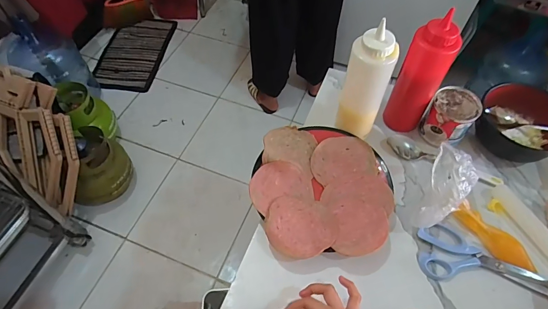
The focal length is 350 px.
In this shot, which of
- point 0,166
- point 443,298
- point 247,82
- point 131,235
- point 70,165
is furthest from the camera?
point 247,82

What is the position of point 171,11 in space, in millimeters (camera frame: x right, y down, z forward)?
(-643, -897, 2167)

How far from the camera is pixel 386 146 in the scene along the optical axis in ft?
1.993

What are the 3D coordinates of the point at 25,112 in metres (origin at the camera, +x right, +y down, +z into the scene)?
(-0.843, -0.143, 1.171)

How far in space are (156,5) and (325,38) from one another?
3.998 ft

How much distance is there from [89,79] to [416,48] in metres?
1.672

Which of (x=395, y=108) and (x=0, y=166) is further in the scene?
(x=0, y=166)

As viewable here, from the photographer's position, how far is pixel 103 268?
1.335 m

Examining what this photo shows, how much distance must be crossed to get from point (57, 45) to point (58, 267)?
93.4cm

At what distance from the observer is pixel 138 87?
1.855 meters

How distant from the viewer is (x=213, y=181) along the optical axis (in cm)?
143.7

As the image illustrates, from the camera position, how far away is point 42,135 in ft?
3.925

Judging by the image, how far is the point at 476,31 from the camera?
5.009 feet

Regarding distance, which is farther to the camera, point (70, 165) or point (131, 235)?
point (131, 235)

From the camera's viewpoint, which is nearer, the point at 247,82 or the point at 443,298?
the point at 443,298

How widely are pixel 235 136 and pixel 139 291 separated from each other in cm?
74.2

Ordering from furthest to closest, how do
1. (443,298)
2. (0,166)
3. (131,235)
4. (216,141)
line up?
(216,141) → (131,235) → (0,166) → (443,298)

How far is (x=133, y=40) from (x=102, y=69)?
0.259 m

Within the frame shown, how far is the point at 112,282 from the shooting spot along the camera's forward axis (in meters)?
1.302

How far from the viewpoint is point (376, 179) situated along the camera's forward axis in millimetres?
546

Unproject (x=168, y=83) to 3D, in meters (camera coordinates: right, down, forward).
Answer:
(-0.571, -0.381, 1.866)

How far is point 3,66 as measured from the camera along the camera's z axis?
1166 millimetres

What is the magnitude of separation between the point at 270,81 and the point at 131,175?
74.4cm
